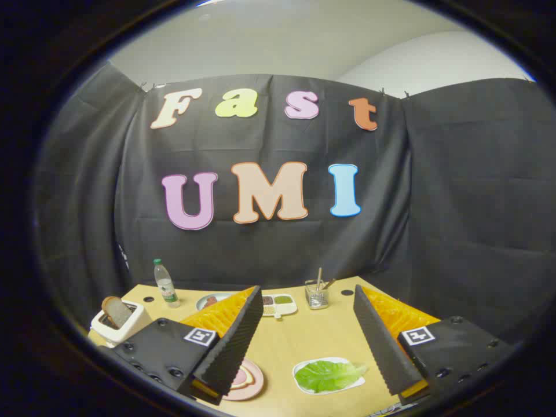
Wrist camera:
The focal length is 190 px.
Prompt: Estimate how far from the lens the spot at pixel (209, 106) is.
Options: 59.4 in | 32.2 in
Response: 32.2 in

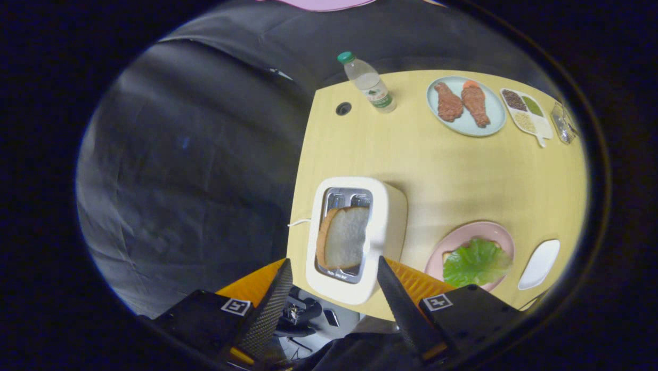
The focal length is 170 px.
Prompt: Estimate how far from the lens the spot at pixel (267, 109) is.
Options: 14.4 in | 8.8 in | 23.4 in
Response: 23.4 in

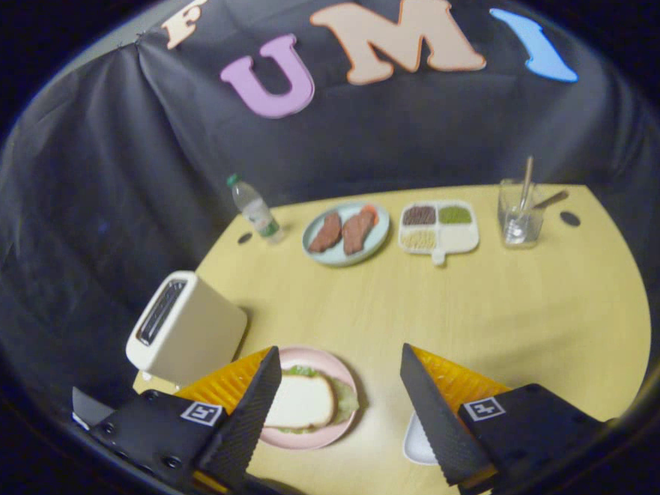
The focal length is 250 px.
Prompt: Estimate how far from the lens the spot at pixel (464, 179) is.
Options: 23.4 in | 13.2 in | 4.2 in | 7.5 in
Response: 23.4 in

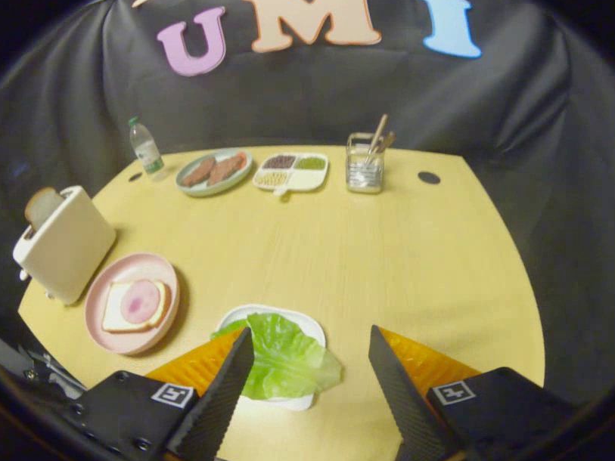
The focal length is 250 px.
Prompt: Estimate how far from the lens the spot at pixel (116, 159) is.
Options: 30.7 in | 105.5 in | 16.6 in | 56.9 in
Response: 30.7 in

